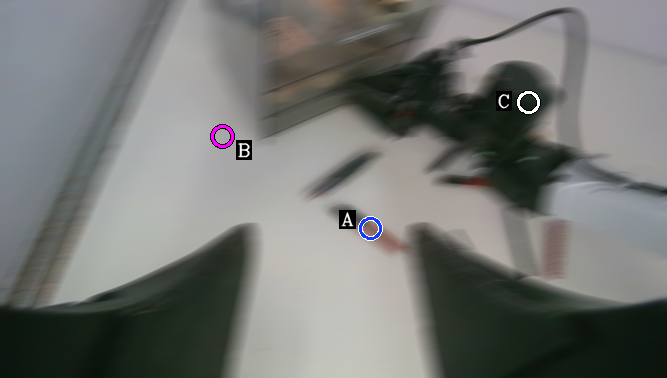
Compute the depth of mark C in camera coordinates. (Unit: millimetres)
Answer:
about 344 mm
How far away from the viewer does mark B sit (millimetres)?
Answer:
about 464 mm
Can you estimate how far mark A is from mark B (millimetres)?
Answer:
about 237 mm
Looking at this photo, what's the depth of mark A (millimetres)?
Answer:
about 445 mm
